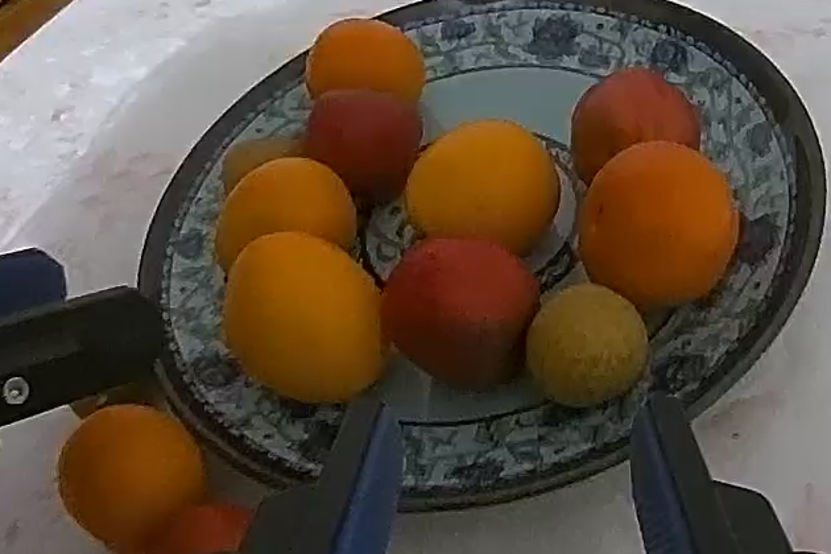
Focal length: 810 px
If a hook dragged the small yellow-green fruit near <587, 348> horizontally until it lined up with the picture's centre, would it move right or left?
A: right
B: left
B: left
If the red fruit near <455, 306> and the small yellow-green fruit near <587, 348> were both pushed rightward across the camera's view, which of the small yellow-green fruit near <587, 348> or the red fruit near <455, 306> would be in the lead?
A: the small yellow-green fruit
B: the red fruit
A: the small yellow-green fruit
